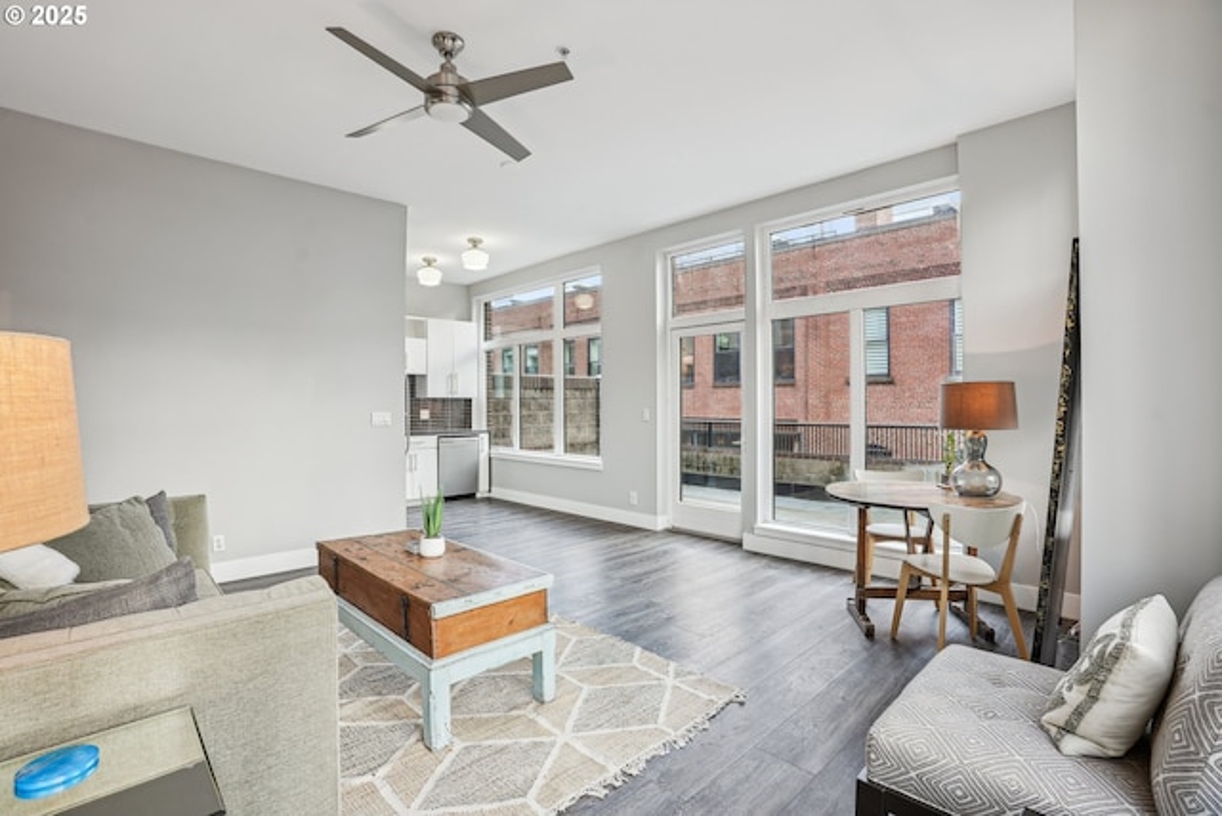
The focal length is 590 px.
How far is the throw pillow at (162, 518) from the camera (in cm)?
271.7
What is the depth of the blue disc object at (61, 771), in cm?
96.7
